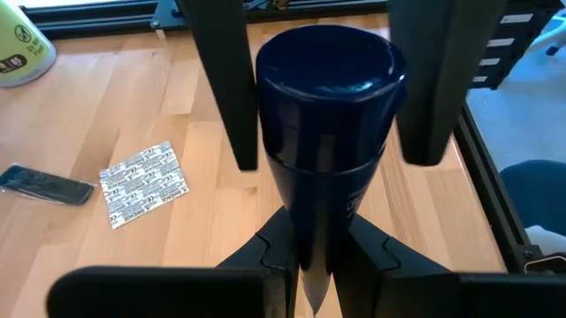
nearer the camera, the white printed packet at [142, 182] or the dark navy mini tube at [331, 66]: dark navy mini tube
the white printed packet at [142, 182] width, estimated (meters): 0.090
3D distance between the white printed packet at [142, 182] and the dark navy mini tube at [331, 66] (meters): 0.337
